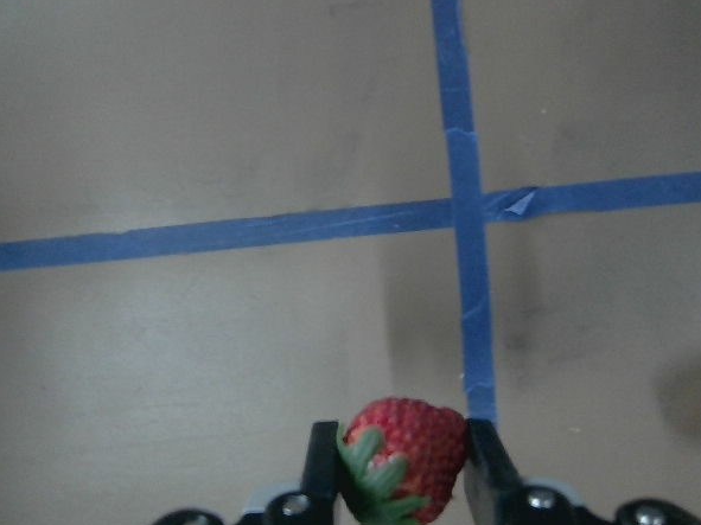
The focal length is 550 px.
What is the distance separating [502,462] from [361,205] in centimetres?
9.1

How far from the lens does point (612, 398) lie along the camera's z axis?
189mm

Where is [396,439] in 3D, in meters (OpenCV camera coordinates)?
(0.011, 0.041, 0.128)

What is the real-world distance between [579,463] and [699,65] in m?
0.138

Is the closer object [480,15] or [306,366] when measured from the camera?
[480,15]

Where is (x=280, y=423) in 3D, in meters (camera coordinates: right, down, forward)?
(-0.025, 0.057, 0.197)

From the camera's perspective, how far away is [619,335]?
0.186 meters

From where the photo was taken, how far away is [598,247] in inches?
7.14

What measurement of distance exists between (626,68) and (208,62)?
0.133 m

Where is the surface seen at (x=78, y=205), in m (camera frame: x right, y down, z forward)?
(-0.092, -0.019, 0.188)

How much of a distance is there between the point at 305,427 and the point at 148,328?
6.5cm

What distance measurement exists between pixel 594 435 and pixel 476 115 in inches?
4.65

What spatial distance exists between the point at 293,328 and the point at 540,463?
0.326ft

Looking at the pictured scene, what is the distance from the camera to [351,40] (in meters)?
0.175

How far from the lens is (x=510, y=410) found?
7.56 inches

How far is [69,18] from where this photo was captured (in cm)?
17.8

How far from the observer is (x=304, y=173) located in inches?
7.18

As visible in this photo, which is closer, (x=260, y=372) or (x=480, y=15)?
(x=480, y=15)

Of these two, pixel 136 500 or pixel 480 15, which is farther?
pixel 136 500

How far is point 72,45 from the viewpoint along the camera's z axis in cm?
17.9

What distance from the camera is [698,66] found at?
17.1 cm
